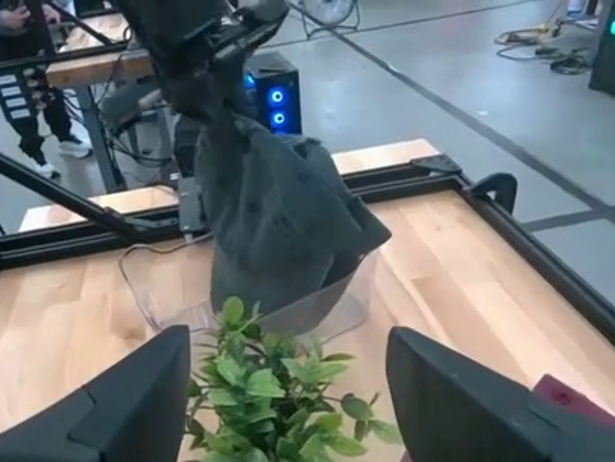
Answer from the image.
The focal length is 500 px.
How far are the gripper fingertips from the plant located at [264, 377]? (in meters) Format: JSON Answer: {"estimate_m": 0.224}
